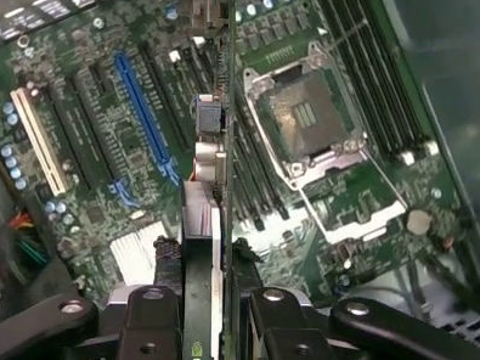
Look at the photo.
**Tell me how wide the CPU socket is. I need it in millimeters. Leave out the unit.**
78

**Measure how far the motherboard at pixel (x=343, y=195) and the CPU socket at pixel (x=301, y=107) are from each other. I need it in millimeters. Leave out the unit.**
77

**Please report the distance between the lens and the CPU socket. I need it in millimeters. Leave out the unit.**
376

